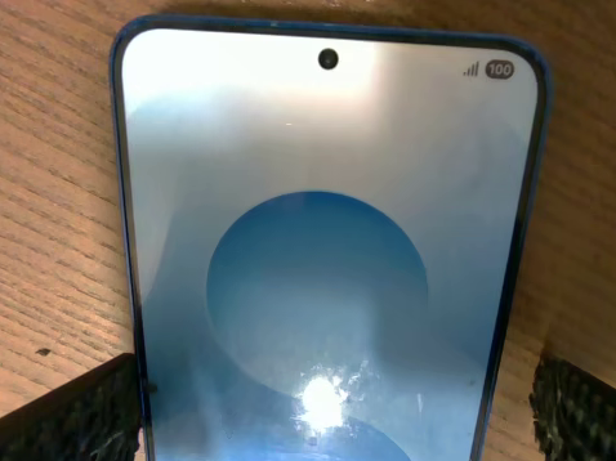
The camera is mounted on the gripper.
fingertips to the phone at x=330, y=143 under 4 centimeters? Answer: No.
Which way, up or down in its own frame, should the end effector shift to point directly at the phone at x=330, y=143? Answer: Up.
